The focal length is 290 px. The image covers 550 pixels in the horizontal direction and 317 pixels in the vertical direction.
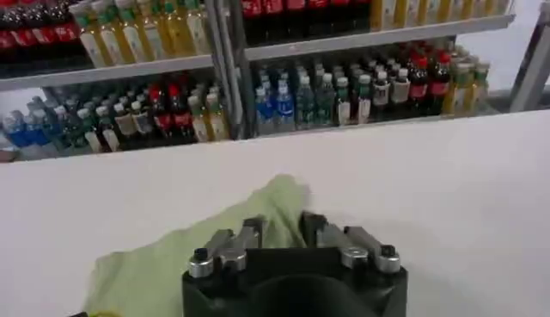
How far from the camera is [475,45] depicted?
103.6 centimetres

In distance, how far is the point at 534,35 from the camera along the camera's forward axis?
2.880 feet
